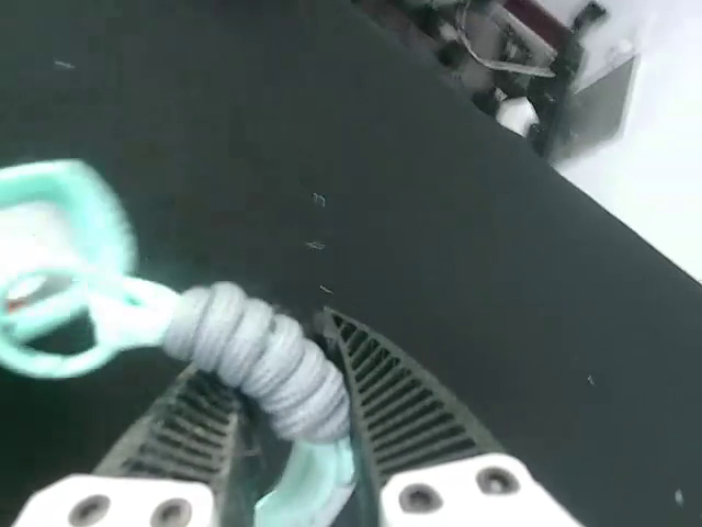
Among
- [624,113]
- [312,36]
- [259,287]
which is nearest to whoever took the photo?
[259,287]

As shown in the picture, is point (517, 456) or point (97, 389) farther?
point (517, 456)

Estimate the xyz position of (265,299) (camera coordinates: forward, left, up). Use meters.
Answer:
(0.314, 0.050, -0.026)

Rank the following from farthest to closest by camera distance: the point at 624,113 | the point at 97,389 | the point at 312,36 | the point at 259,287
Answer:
the point at 624,113 → the point at 312,36 → the point at 259,287 → the point at 97,389

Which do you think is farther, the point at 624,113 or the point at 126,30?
the point at 624,113

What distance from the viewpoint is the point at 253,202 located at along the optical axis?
0.33 m

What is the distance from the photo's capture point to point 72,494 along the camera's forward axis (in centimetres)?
7.2

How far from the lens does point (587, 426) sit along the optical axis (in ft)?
1.24

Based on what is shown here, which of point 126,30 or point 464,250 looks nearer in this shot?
point 126,30

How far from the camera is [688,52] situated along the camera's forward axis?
96.9cm

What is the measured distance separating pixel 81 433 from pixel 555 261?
355mm

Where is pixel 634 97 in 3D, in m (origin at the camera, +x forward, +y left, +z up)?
(1.068, -0.618, 0.342)

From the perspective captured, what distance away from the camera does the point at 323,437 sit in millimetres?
99

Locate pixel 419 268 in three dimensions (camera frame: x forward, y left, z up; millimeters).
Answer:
(362, -54, -8)

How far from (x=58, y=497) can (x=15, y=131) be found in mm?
281

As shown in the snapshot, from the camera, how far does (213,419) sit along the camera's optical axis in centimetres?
9.1

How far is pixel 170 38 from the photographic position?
1.104 ft

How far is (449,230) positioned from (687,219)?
620 mm

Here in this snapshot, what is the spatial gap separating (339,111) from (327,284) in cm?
13.3

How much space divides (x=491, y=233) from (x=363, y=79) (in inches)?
6.17

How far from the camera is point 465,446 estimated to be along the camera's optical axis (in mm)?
86

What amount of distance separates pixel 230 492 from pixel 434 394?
4.0 centimetres

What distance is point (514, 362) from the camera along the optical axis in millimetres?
371
